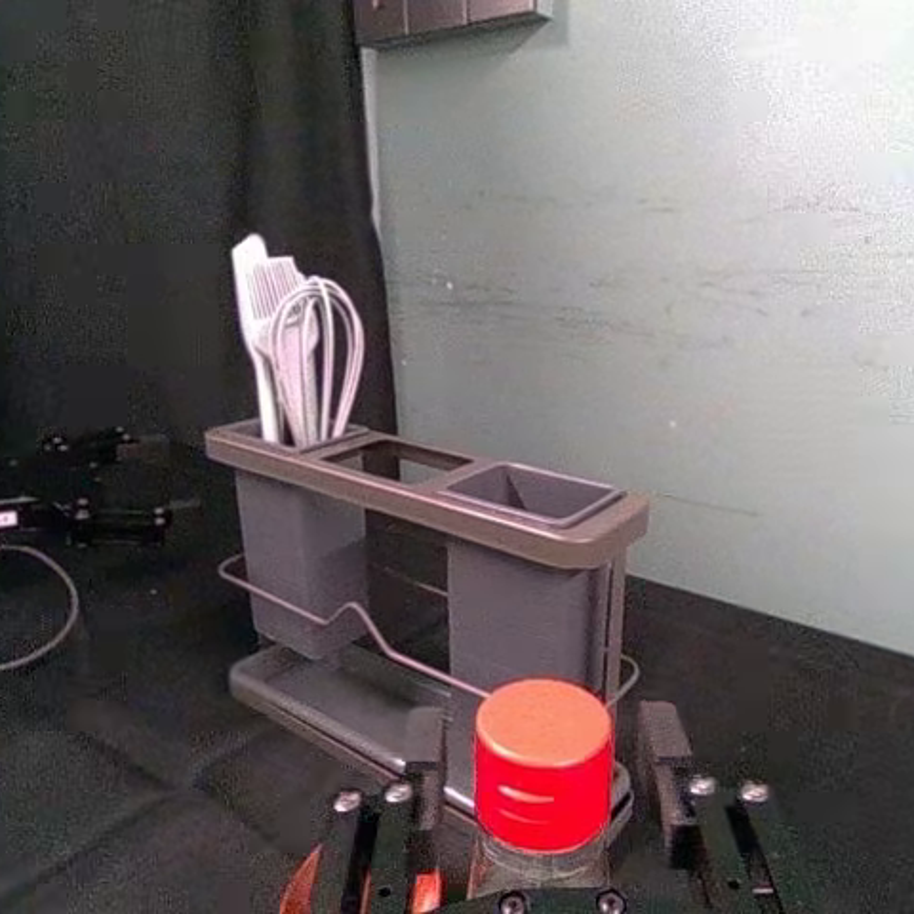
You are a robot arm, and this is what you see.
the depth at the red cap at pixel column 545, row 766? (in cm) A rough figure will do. 14
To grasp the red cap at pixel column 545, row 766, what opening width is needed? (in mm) 28
